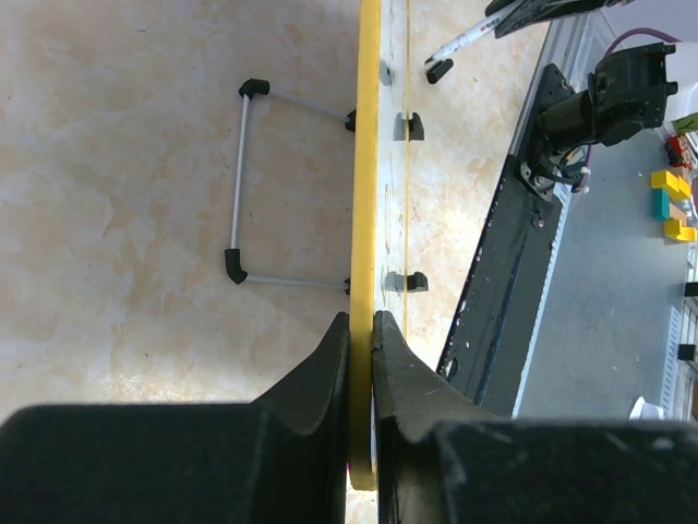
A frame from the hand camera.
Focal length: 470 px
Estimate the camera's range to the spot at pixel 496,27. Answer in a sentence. The distance between the lens and the spot at pixel 496,27 is 13.7 inches.
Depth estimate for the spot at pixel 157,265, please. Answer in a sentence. From the viewpoint of this photo, the spot at pixel 157,265 is 12.4 inches away.
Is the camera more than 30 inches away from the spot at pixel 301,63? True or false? False
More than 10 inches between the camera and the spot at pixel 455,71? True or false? True
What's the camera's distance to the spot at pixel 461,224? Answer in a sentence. In this image, the depth of the spot at pixel 461,224 is roughly 19.6 inches.
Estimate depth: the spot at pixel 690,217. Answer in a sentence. The photo places the spot at pixel 690,217 at a depth of 32.9 inches.
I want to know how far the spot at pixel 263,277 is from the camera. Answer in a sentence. The spot at pixel 263,277 lies at roughly 14.0 inches from the camera.
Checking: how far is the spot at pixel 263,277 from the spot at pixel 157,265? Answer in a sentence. The estimated distance from the spot at pixel 157,265 to the spot at pixel 263,277 is 3.0 inches.
